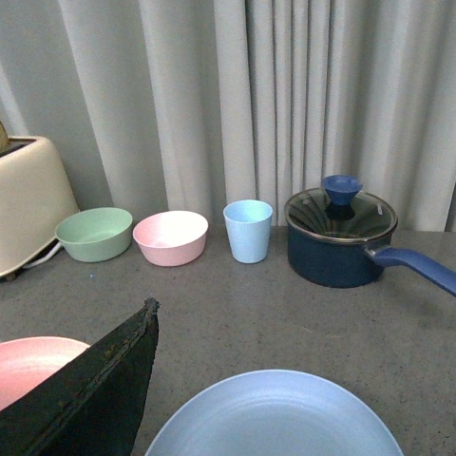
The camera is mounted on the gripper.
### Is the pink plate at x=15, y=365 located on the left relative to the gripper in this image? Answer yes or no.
Yes.

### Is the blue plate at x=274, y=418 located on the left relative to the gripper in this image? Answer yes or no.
Yes.

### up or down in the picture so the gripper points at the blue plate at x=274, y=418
Down.

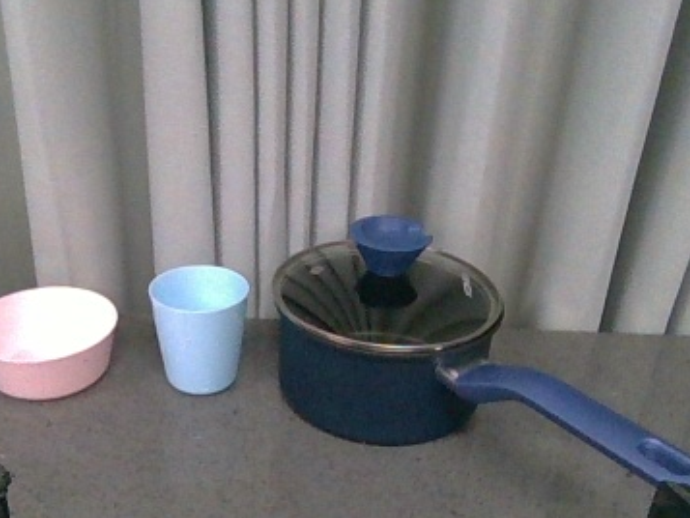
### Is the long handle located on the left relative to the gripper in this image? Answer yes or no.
No.

